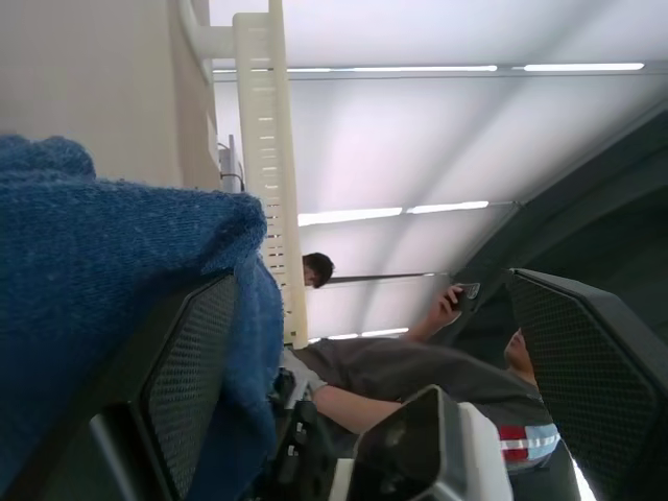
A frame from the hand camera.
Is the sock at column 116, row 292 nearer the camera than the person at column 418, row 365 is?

yes

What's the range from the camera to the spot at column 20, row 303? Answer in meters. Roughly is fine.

0.08 m

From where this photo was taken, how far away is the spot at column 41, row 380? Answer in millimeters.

81 mm

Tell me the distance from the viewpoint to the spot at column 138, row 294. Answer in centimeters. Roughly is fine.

9 cm

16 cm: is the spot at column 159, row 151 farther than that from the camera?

yes

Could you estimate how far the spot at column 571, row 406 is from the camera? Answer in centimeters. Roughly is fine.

8 cm

